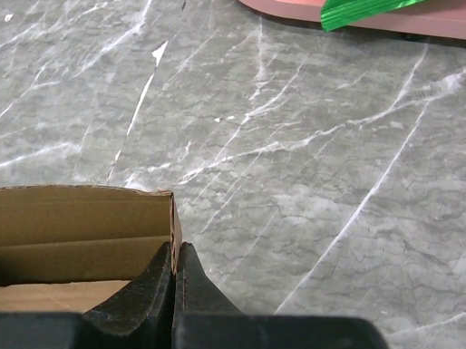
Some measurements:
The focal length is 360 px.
Is the green packet positioned less than 5 inches from the arm's fingertips?
[1] Yes
[2] No
Answer: 2
distance left right from fingers to the box at (x=23, y=241)?
[1] left 3 inches
[2] right 3 inches
Answer: 1
